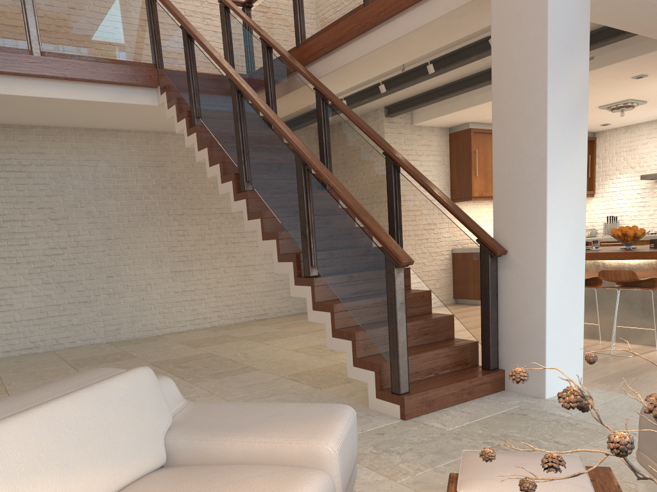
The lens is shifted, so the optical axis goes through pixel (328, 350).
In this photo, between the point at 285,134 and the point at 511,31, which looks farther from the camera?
the point at 285,134

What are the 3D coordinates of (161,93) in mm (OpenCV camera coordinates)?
(-1897, -2913, 6349)

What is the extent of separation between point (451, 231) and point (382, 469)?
218cm

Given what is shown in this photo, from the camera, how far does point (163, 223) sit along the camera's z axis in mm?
8077

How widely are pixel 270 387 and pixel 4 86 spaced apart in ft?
13.6

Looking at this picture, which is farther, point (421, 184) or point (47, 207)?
point (47, 207)

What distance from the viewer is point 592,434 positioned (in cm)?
322

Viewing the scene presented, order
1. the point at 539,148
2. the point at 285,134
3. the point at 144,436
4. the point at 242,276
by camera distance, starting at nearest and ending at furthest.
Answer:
the point at 144,436
the point at 539,148
the point at 285,134
the point at 242,276

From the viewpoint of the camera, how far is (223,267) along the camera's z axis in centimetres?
867

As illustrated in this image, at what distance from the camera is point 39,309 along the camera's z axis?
7.31 metres

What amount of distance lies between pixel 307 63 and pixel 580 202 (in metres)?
3.48

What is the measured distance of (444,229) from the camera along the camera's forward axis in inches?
172

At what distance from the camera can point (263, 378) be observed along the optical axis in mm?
5096

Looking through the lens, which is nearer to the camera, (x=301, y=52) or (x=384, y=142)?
(x=384, y=142)

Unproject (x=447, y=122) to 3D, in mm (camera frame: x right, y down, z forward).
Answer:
(1790, -3426, 8413)

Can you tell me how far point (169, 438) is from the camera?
221cm

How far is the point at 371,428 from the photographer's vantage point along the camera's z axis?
140 inches

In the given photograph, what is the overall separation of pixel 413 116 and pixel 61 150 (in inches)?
195

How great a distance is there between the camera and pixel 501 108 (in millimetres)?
3843

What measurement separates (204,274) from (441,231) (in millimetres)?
4957

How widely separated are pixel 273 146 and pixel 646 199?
795 centimetres

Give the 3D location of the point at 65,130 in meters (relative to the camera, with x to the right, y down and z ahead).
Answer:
(-3.40, -2.84, 7.23)

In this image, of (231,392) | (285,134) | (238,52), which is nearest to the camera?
(285,134)
